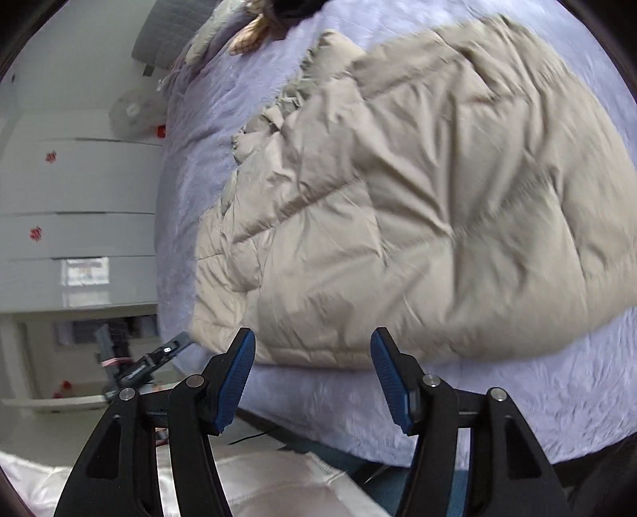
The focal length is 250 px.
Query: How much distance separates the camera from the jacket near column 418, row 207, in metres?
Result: The depth is 0.136 metres.
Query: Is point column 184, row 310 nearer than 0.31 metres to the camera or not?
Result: No.
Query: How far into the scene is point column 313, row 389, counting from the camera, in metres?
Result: The depth is 0.234 metres.
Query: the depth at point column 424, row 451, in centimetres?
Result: Around 3.8 centimetres.
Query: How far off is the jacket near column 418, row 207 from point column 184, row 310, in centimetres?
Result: Somewhere around 61.0 centimetres.
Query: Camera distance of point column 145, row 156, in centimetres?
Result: Roughly 160.2 centimetres from the viewpoint.
